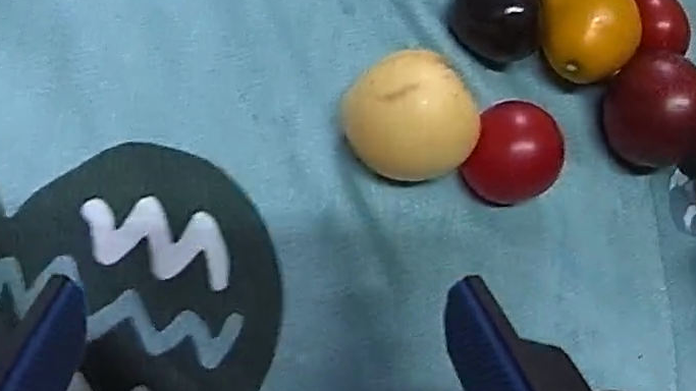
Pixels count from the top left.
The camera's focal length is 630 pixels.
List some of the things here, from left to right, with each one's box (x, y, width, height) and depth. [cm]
pale yellow round fruit: [340, 50, 140, 132]; 16.0 cm
red cherry tomato: [461, 101, 104, 105]; 16.9 cm

